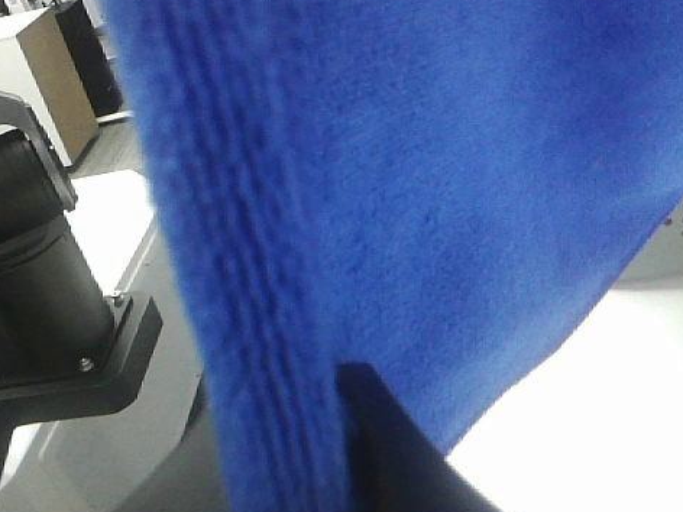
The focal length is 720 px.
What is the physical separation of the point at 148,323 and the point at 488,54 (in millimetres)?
439

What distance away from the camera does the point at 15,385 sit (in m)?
0.469

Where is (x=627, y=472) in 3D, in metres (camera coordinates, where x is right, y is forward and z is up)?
(0.139, 0.372, -0.106)

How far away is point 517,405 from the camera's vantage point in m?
0.422

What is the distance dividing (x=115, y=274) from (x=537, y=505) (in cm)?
92.5

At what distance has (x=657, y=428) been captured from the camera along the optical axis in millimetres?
389

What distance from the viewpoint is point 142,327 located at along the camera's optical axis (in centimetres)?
51.1

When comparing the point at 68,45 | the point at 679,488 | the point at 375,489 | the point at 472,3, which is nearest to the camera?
the point at 375,489

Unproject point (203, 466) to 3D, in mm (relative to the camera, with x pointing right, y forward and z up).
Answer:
(-16, 84, -24)

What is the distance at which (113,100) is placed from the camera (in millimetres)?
3460

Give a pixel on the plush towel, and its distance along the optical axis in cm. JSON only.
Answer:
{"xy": [411, 126], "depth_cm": 11.2}

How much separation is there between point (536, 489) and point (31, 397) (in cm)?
30.9

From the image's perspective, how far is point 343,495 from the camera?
0.089m

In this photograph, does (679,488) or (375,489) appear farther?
(679,488)

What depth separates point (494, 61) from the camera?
12.8cm

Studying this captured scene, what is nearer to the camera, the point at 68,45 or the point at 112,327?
the point at 112,327

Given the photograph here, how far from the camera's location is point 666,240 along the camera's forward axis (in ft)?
1.494

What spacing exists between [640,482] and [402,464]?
32.2cm
